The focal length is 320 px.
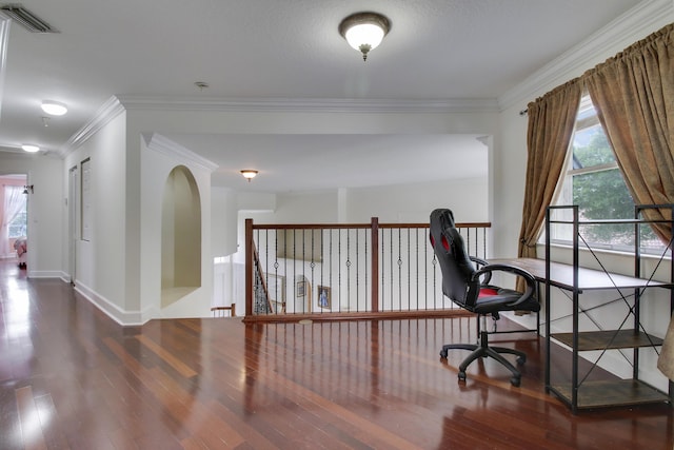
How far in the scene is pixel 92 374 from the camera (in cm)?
238

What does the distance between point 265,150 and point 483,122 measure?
2.71 metres

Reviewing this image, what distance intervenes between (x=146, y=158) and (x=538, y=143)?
4061 mm

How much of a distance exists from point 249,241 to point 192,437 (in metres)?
2.20

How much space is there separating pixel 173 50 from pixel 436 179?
562 centimetres

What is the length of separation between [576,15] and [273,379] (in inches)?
128

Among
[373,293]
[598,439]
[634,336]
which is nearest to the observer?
[598,439]

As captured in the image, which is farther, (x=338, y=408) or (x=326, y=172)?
(x=326, y=172)

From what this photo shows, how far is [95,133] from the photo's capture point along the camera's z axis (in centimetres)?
443

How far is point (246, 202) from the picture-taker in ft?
31.9

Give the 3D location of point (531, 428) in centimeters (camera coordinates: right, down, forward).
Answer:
(106, 111, 175)

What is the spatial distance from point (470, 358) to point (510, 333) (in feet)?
3.77

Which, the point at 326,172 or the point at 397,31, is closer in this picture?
the point at 397,31

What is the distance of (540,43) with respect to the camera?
249 cm

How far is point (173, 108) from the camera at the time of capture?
3.53 metres

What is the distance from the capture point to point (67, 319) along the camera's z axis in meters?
3.69

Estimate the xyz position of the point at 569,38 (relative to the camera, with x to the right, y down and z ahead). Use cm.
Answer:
(175, -140, 242)

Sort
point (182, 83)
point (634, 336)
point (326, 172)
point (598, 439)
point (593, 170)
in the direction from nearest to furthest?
point (598, 439), point (634, 336), point (593, 170), point (182, 83), point (326, 172)

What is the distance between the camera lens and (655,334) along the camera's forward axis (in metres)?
2.08

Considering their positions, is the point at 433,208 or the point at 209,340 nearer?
the point at 209,340

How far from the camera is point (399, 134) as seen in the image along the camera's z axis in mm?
3693

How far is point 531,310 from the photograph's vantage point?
223 centimetres

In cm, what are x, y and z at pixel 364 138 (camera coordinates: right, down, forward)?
(33, -103, 382)
